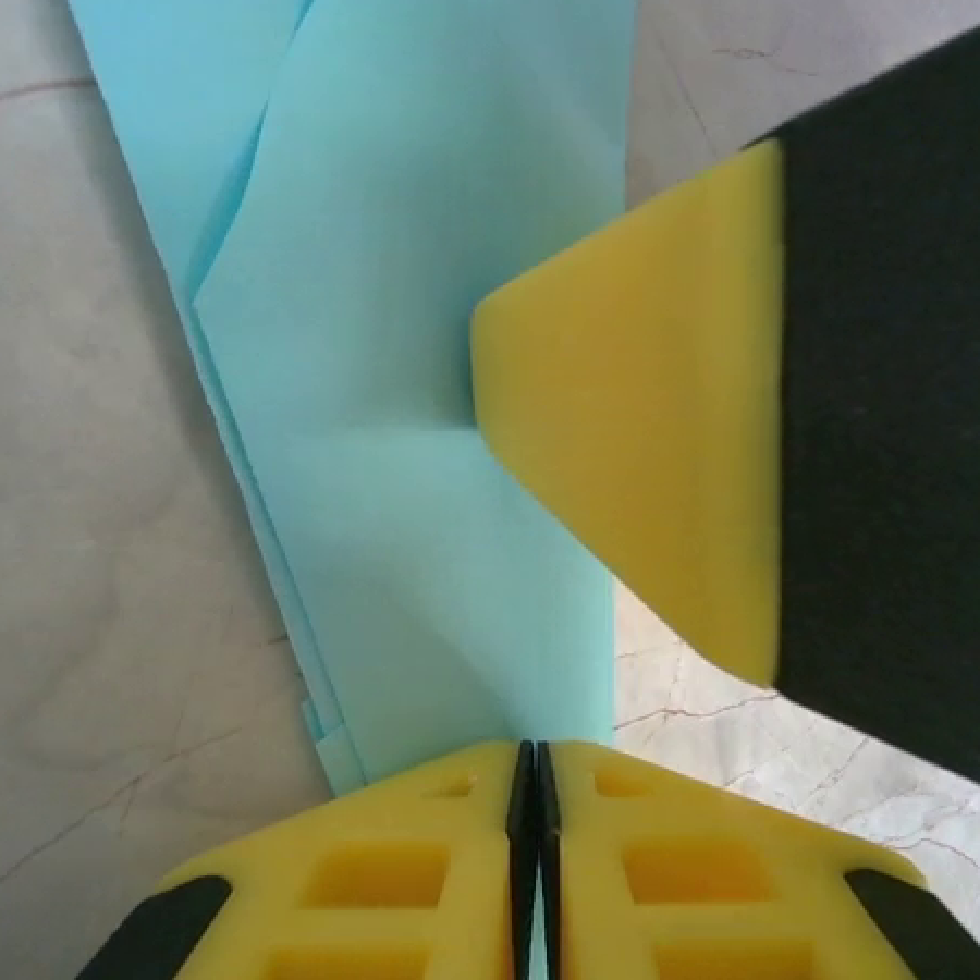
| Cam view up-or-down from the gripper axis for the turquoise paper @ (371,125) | up |
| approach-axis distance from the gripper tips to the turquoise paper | 14 mm |
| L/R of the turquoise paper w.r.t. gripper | left |
